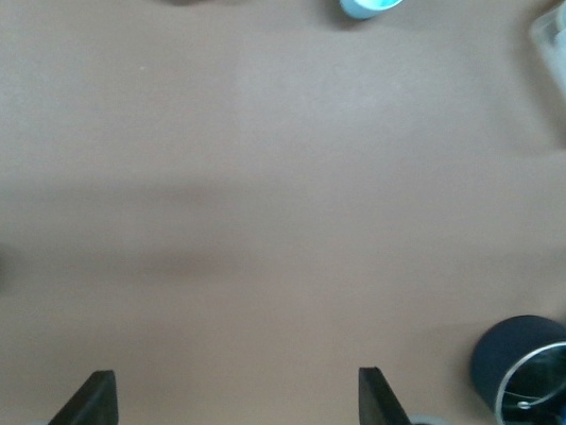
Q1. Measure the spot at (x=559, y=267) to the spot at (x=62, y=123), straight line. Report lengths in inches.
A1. approx. 27.9 inches

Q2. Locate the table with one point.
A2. (x=238, y=403)

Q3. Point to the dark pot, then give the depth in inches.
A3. (x=534, y=381), 21.2 inches

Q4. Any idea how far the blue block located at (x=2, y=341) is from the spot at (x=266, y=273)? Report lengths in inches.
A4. No blue block in view, so I can't say.

